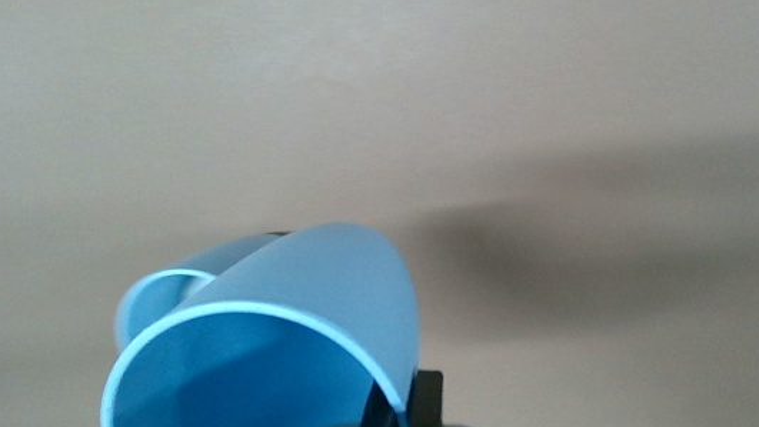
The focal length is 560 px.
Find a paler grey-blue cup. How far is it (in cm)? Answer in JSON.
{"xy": [259, 340], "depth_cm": 21.3}
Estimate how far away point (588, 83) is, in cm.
33.0
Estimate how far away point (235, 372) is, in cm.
19.7
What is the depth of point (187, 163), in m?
0.367
